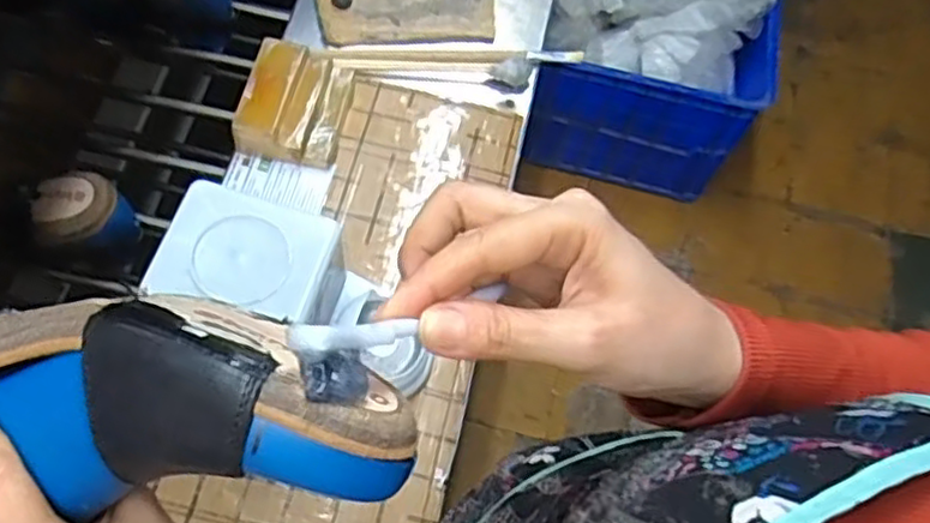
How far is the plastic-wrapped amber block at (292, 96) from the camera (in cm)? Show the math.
Opposite edges: (295, 42), (268, 160)
True size ~ 10.2 cm
Apparent size = sqrt((295 - 268)**2 + (160 - 42)**2) = 121 px
Focal length ~ 780 px
Distance = focal length * true size / apparent size = 780 * 10.2 / 121 = 65.8 cm
